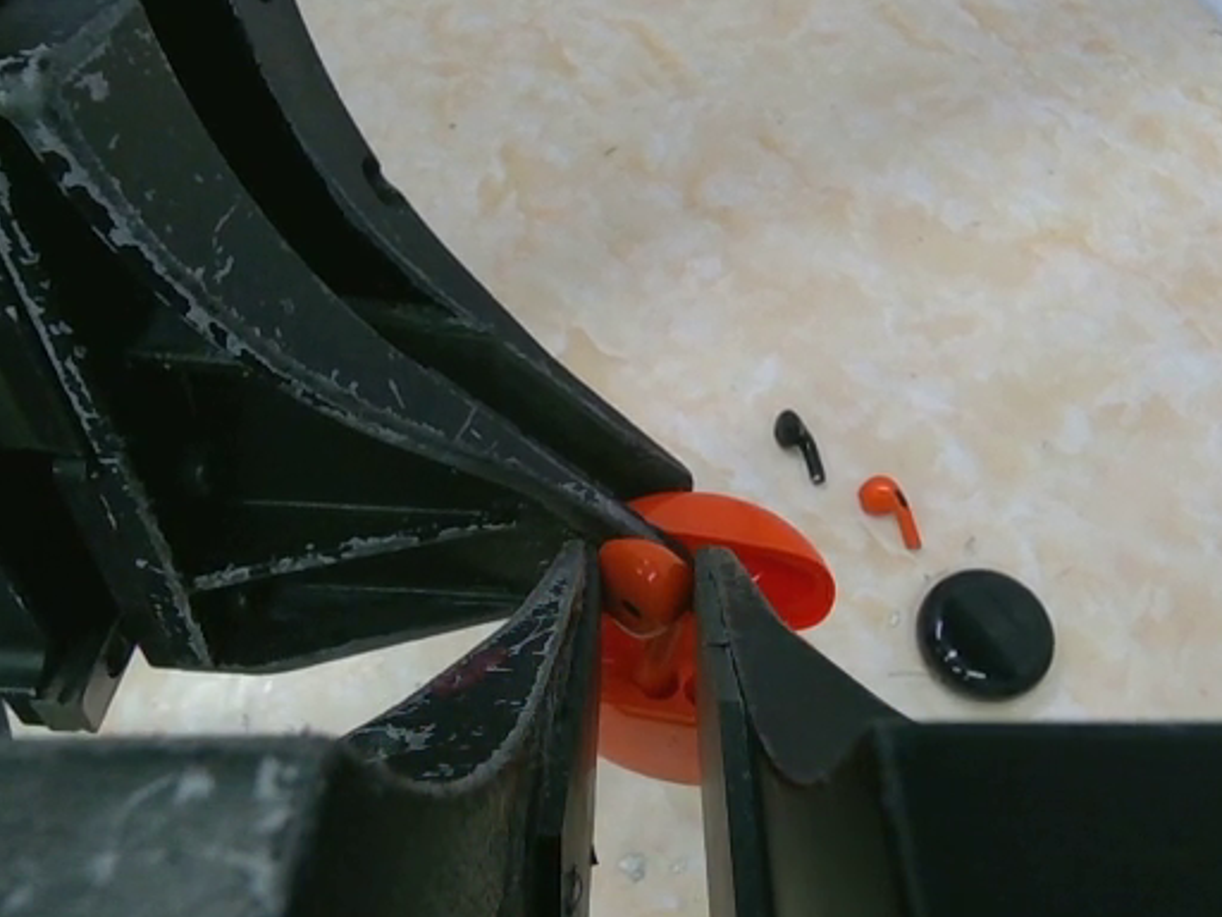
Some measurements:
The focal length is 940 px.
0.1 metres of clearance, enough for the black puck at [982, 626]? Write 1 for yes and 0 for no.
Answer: 1
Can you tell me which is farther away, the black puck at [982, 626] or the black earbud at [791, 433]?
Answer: The black earbud
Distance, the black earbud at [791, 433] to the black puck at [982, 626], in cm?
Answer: 10.6 centimetres
